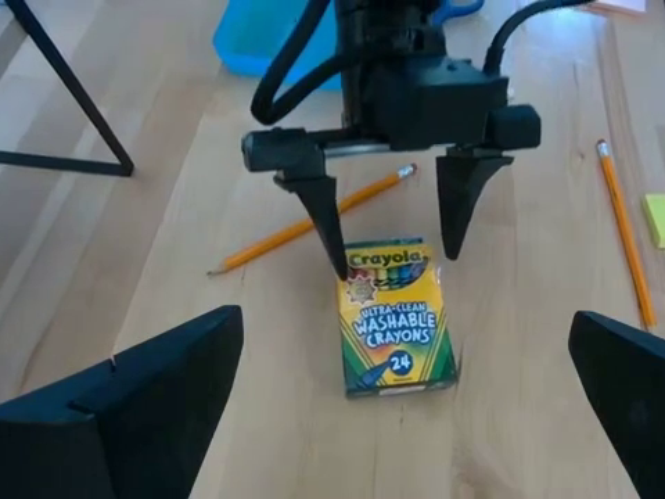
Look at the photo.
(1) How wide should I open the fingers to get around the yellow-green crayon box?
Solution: Around 6.9 centimetres.
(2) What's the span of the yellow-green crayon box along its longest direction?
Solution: Around 10.5 centimetres.
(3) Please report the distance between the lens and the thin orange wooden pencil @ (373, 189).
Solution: Around 37.2 centimetres.
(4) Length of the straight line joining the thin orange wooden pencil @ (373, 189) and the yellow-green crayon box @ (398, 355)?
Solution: Around 14.8 centimetres.
